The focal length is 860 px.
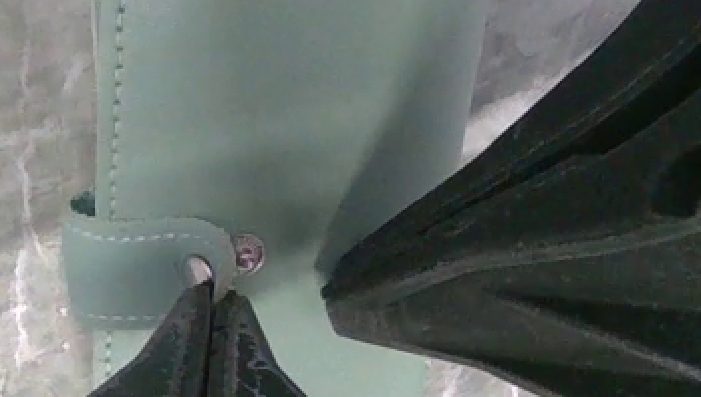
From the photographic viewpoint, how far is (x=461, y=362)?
0.155 m

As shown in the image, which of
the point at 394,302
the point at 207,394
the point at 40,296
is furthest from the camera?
the point at 40,296

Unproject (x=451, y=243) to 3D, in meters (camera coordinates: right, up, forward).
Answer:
(0.015, -0.007, 0.133)

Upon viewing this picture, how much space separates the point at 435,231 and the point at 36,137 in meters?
0.077

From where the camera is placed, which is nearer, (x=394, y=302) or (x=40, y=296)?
(x=394, y=302)

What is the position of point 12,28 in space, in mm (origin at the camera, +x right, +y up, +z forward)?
(-60, 30, 148)

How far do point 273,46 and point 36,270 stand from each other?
0.232ft

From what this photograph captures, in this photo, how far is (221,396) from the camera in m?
0.094

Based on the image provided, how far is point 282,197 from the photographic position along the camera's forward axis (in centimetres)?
15.3

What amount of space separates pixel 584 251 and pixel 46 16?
0.100 meters

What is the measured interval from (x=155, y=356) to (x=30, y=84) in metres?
0.072

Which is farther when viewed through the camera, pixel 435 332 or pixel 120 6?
pixel 435 332

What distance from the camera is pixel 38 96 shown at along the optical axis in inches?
6.09

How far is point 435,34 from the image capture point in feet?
0.499

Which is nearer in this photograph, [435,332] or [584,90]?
[584,90]

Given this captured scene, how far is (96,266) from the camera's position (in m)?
0.144

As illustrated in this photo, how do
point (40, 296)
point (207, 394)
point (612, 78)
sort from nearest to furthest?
point (207, 394)
point (612, 78)
point (40, 296)

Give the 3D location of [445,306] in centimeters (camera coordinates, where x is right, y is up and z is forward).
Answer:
(1.5, -1.8, 14.3)

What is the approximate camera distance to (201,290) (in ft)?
0.448

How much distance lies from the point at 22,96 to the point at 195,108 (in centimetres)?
3.8

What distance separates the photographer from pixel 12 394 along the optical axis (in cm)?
17.8

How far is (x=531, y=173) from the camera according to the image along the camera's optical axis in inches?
5.05

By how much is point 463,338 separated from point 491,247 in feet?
0.093
